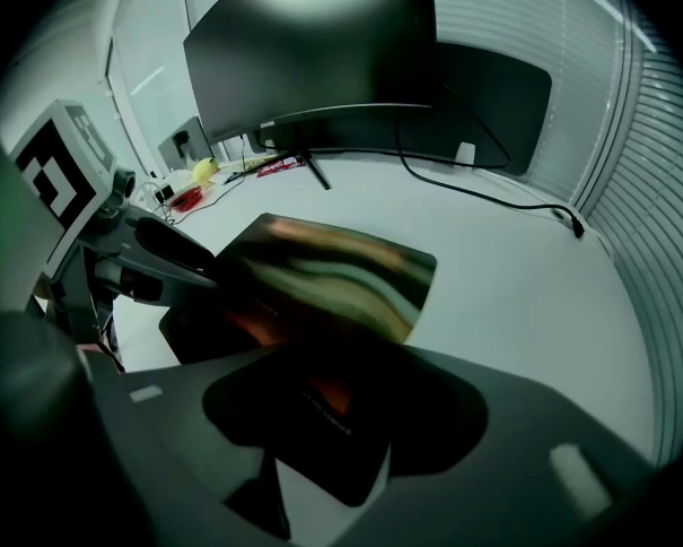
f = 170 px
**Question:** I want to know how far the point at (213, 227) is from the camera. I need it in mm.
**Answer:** 246 mm

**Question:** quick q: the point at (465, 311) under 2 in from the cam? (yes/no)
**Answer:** No

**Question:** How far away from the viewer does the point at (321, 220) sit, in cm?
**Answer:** 21.3 cm

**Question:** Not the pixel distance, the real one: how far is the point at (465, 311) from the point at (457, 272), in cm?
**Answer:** 3.9 cm

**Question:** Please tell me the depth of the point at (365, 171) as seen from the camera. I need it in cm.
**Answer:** 29.4 cm

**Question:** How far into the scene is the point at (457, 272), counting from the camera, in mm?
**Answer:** 139 mm

